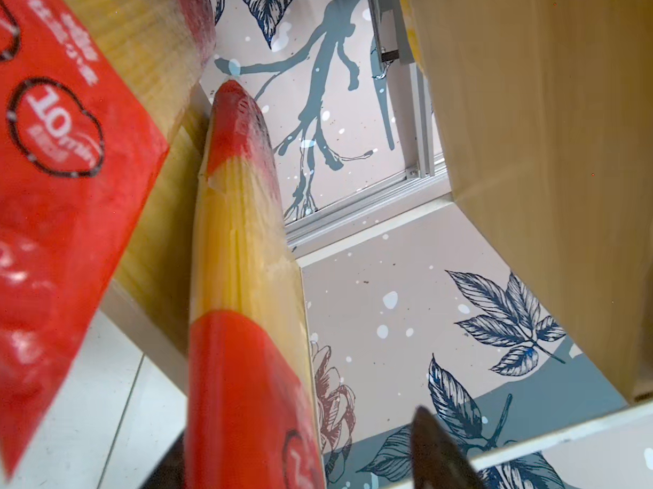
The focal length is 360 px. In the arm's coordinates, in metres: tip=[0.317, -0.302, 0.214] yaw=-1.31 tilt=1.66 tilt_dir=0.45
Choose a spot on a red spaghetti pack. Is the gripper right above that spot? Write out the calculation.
Red spaghetti pack: at (243, 376)
Where the gripper would land: (305, 425)
Offset right in the image ≈ -0.022 m
Offset up in the image ≈ -0.004 m
Image right, in the arm's axes = (cos(yaw), sin(yaw)) = (cos(-1.31), sin(-1.31)) = (0.258, -0.966)
Image up, in the arm's axes = (-sin(yaw), cos(yaw)) = (0.966, 0.258)
Move = offset right × image right + offset up × image up = -0.022 × (0.258, -0.966) + (-0.004) × (0.966, 0.258) = (-0.010, 0.020) m
Target = tip + move = (0.317, -0.302) + (-0.010, 0.020) = (0.307, -0.282) m
Length of the move = √((-0.010)² + 0.020²) = 0.022 m
Lined up (within 0.02 m)? 0.022 ≥ 0.02, so no
